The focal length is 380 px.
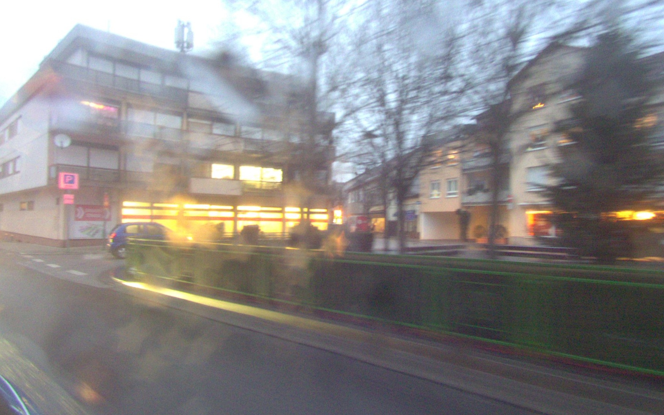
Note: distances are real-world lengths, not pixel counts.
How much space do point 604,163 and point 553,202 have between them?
238 cm

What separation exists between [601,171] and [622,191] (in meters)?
0.89

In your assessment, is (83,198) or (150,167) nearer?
(83,198)

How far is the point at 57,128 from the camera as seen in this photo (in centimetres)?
2088

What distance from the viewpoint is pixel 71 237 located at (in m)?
22.6

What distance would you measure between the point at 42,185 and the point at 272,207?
15.1m

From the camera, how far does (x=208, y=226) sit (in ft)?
91.9

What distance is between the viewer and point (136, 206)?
82.7 ft

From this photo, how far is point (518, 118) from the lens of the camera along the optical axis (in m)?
6.93

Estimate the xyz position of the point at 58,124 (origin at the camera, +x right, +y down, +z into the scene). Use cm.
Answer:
(-1399, -414, 1892)

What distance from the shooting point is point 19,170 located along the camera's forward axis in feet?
90.0

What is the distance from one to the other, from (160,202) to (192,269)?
67.2 feet

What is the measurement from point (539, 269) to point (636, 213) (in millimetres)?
7747

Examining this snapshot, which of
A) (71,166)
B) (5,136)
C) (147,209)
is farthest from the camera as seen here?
(5,136)

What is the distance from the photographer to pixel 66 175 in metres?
19.3

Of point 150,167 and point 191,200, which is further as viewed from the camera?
point 191,200

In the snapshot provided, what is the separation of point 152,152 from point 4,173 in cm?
1651

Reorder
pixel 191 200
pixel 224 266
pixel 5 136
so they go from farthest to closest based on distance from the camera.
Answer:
pixel 5 136 > pixel 191 200 > pixel 224 266

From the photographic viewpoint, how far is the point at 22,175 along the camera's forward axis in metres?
25.9

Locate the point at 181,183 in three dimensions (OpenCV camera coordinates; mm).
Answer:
(-9071, -1401, 22404)

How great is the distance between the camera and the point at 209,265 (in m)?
7.43

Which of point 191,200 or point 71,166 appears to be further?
point 191,200

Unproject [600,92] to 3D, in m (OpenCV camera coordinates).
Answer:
(3.21, -1.34, 4.66)
